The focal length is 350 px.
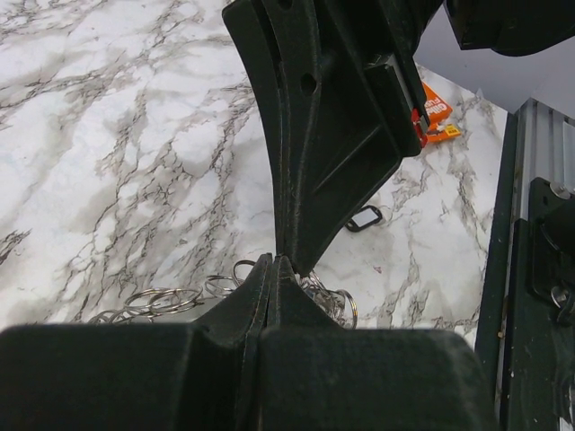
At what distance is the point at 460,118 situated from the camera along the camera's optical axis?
52.7 centimetres

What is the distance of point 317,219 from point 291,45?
0.074 meters

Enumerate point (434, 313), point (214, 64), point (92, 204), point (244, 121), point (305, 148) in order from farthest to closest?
1. point (214, 64)
2. point (244, 121)
3. point (434, 313)
4. point (92, 204)
5. point (305, 148)

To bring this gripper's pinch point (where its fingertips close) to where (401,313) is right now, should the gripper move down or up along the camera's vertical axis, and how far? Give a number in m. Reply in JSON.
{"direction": "down", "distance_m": 0.067}

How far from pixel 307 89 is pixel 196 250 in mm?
197

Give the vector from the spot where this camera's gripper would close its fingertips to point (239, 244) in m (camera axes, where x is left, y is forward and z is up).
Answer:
(0.039, 0.168, -0.004)

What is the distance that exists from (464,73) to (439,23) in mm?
97

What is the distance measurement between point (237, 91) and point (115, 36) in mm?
167

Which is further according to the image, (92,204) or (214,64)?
(214,64)

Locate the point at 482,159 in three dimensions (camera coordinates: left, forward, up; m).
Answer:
(-0.268, 0.484, 0.084)

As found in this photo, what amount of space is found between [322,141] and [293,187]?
25mm

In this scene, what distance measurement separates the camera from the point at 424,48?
0.610 m

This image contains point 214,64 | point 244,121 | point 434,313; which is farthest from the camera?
point 214,64

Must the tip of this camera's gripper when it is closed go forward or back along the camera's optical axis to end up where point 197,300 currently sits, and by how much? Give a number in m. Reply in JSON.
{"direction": "forward", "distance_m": 0.130}

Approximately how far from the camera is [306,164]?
15.0 cm

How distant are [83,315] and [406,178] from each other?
35.6 cm

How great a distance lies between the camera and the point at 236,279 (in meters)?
0.297

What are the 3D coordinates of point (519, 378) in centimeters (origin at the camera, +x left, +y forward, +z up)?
(-20.9, 31.6, -14.4)

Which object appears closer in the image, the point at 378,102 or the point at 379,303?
the point at 378,102

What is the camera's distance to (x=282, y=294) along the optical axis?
0.100 metres

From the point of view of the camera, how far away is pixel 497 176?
0.470 meters

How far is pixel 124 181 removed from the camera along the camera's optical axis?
12.68 inches

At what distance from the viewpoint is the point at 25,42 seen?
0.386 metres

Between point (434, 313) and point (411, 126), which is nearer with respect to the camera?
point (411, 126)

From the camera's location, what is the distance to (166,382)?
31mm

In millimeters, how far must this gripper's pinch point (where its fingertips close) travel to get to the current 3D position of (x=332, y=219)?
36

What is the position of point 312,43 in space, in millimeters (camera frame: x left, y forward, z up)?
(-9, 137, 69)
